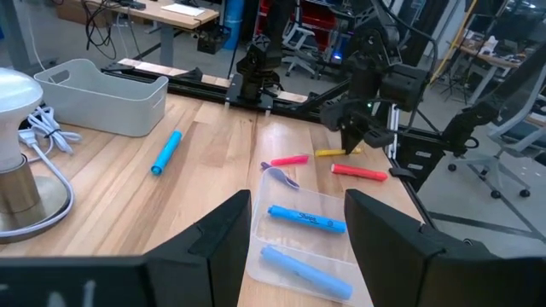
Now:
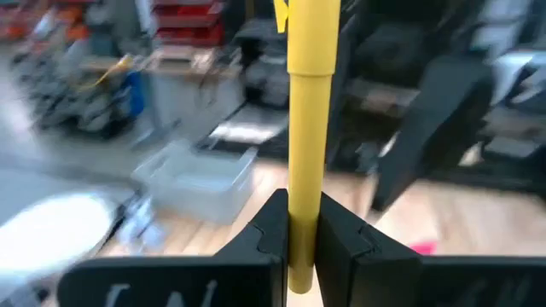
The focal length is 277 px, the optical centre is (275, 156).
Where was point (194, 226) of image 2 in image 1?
[107, 136]
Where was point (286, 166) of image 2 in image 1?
[194, 100]
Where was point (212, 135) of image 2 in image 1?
[118, 63]
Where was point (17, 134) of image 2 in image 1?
out of view
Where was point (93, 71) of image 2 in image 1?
out of view
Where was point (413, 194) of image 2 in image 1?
[299, 127]
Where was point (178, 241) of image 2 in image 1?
[90, 147]
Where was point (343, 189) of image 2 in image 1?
[245, 120]
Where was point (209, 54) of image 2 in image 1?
out of view
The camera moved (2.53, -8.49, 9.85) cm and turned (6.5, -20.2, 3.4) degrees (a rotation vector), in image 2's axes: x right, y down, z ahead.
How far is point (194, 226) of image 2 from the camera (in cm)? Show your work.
Same point in image 1: (107, 136)
Lens distortion: small
With the camera's turn undone = (107, 136) rotated by (-6.5, 20.2, -3.4) degrees = (221, 174)
Disparity in y = 174 − 226 = -52 px
Pixels from centre = 174 − 156 = 18 px
Depth = (focal length × move down − pixels from centre × move ahead) ÷ disparity = (277 × (-8.49) − 18 × 9.85) ÷ (-52) = (-2351.73 − 177.3) ÷ (-52) = -2529.03 ÷ (-52) = 48.6 cm
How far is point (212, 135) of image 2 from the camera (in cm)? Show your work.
Same point in image 1: (118, 63)
Lens distortion: small
With the camera's turn undone = (118, 63) rotated by (-6.5, 20.2, -3.4) degrees = (228, 111)
Disparity in y = 111 − 135 = -24 px
Pixels from centre = 111 − 156 = -45 px
Depth = (focal length × move down − pixels from centre × move ahead) ÷ disparity = (277 × (-8.49) − (-45) × 9.85) ÷ (-24) = (-2351.73 − (-443.25)) ÷ (-24) = -1908.48 ÷ (-24) = 79.5 cm
